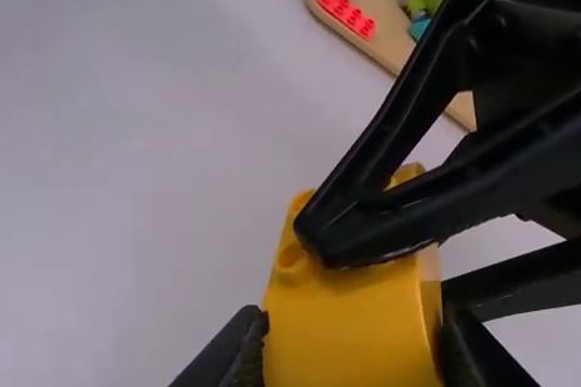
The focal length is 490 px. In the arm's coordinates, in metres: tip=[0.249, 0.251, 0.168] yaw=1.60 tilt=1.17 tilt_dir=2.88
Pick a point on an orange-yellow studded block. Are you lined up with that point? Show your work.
Orange-yellow studded block: pixel (349, 361)
Where the gripper would land, going straight down: (356, 333)
Error right in the image ≈ -0.009 m
Error up in the image ≈ -0.009 m
Image right, in the arm's axes = (cos(yaw), sin(yaw)) = (cos(1.60), sin(1.60)) = (-0.029, 1.000)
Image up, in the arm's axes = (-sin(yaw), cos(yaw)) = (-1.000, -0.029)
Move = error right × image right + error up × image up = -0.009 × (-0.029, 1.000) + (-0.009) × (-1.000, -0.029) = (0.009, -0.009) m
Goal = tip + move = (0.249, 0.251) + (0.009, -0.009) = (0.258, 0.242) m
Length of the move = √(0.009² + (-0.009)²) = 0.013 m
Lined up (within 0.02 m)? 0.013 < 0.02, so yes
